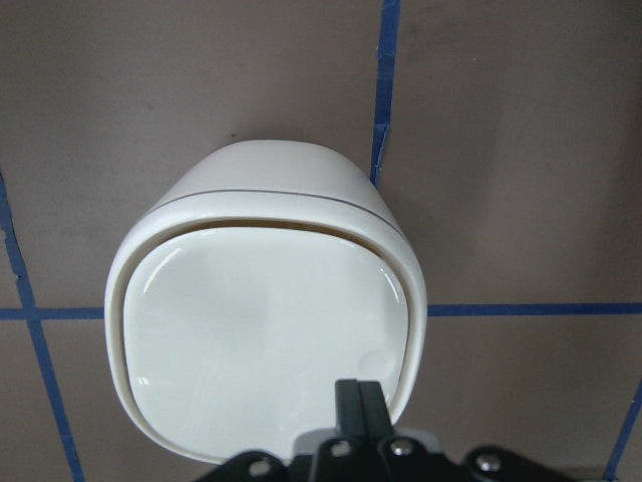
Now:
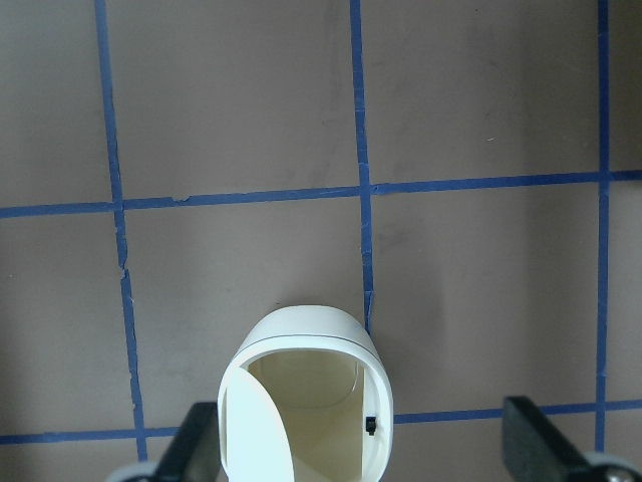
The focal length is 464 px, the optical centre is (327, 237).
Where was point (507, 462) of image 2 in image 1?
on the gripper
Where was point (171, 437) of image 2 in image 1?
[77, 322]
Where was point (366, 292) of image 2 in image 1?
[378, 126]
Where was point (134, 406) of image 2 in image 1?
[17, 277]
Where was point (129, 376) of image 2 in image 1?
[3, 234]
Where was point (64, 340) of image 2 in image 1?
out of view
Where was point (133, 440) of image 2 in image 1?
[23, 323]
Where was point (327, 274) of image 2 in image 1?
[317, 90]
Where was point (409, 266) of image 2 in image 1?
[454, 86]
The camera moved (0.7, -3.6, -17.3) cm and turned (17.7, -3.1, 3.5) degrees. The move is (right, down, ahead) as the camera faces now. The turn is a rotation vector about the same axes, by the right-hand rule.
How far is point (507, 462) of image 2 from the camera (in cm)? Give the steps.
Same point in image 1: it moves with the camera, so can't triangulate
Estimated depth: about 14.3 cm
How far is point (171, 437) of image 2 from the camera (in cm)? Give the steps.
Same point in image 1: (77, 322)
Lens distortion: small
Without the rotation = (77, 322) rotated by (-17.7, 3.1, -3.5) degrees = (92, 496)
Parallax in x = 92 - 171 = -79 px
Pixels from centre = 92 - 327 = -235 px
Depth = (focal length * move right - pixels from centre * move ahead) / parallax = (464 * 0.7 - (-235) * (-17.3)) / (-79) = (324.8 - 4065.5) / (-79) = -3740.7 / (-79) = 47.4 cm
